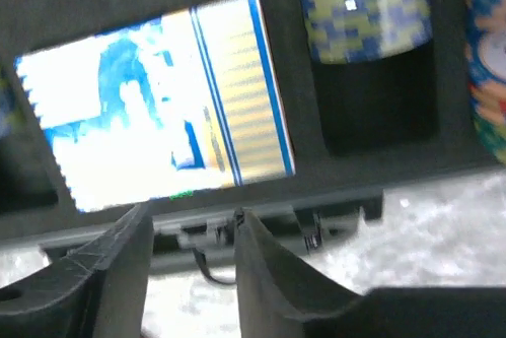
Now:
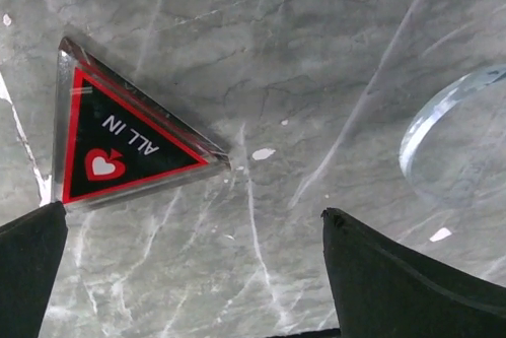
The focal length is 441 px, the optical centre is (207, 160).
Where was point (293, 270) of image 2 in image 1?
out of view
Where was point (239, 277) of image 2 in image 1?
out of view
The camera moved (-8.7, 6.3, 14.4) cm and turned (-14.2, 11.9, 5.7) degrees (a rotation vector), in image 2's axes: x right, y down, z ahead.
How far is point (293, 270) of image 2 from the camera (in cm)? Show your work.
Same point in image 1: out of view, so can't triangulate
Depth by eye: about 21.4 cm
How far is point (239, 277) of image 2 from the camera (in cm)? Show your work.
Same point in image 1: out of view, so can't triangulate
Depth by eye: about 21.4 cm
